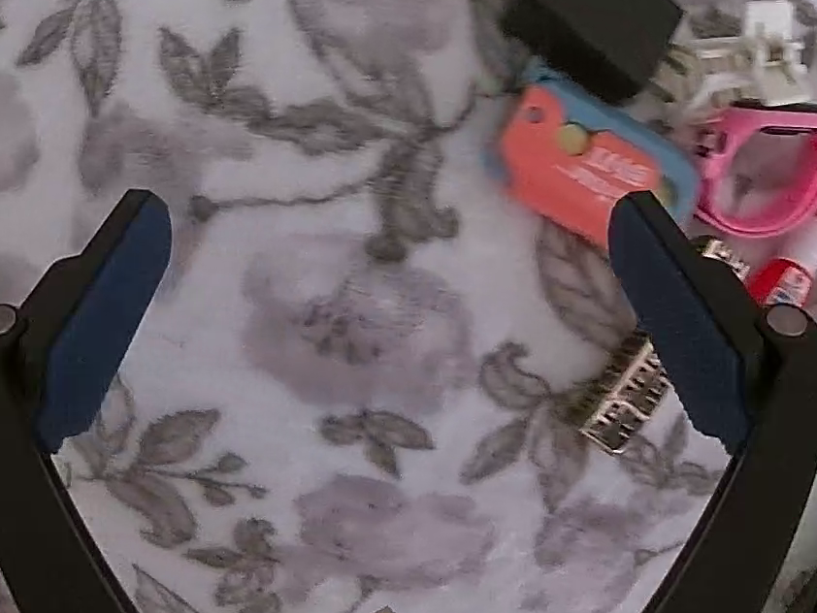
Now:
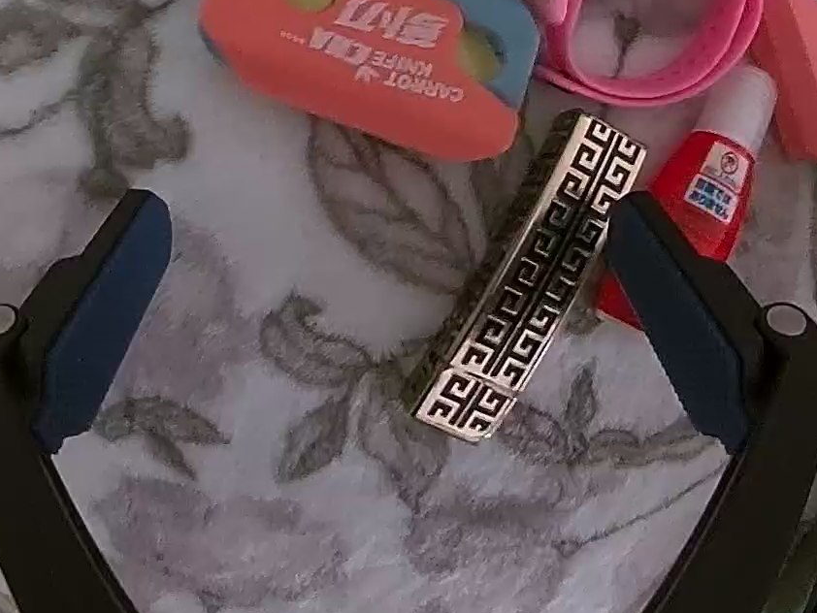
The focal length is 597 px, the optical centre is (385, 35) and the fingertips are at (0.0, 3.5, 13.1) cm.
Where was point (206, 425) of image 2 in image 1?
[421, 434]
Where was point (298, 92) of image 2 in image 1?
[553, 206]
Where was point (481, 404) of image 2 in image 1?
[625, 425]
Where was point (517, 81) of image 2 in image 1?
[684, 213]
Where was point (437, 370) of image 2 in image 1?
[601, 398]
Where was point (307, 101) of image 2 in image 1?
[557, 213]
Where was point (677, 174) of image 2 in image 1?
[763, 285]
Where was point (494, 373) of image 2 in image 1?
[636, 405]
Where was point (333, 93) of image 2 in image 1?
[578, 210]
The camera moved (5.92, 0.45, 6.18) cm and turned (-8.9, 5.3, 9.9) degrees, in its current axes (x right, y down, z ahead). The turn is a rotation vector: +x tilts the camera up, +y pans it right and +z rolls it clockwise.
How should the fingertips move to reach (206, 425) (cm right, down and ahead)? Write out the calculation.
Same point in image 1: (421, 434)
Lens distortion: too large to triangulate
Depth ≈ 11.8 cm
Right of the camera ≈ -4.4 cm
Down from the camera ≈ 9.5 cm
Offset = (right, down, depth) - fingertips = (-4.4, 9.5, 11.8) - (0.0, 3.5, 13.1) = (-4.4, 6.0, -1.3) cm
Between the fingers? no
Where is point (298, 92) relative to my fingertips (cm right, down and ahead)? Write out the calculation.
Same point in image 1: (553, 206)
Lens distortion: too large to triangulate
Depth ≈ 12.0 cm
Right of the camera = (x - centre x) · depth / focal length = (298 - 385) · 12.0 / 597 = -1.7 cm
Down from the camera = (y - centre y) · depth / focal length = (92 - 35) · 12.0 / 597 = 1.1 cm
Offset = (right, down, depth) - fingertips = (-1.7, 1.1, 12.0) - (0.0, 3.5, 13.1) = (-1.7, -2.4, -1.1) cm
Between the fingers? no
